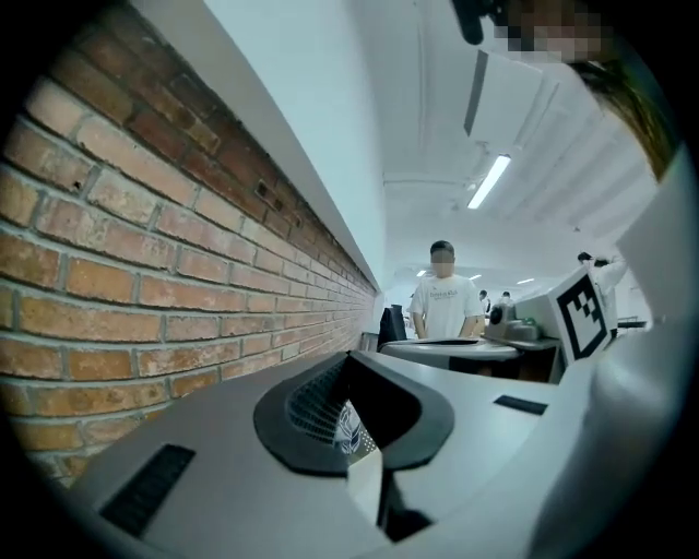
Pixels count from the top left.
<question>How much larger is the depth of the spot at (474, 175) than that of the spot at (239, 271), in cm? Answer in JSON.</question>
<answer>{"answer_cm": 138.6}</answer>
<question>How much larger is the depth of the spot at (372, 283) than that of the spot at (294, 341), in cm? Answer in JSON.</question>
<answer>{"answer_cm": 160.4}</answer>
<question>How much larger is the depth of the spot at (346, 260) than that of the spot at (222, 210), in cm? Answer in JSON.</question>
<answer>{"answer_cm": 87.9}</answer>
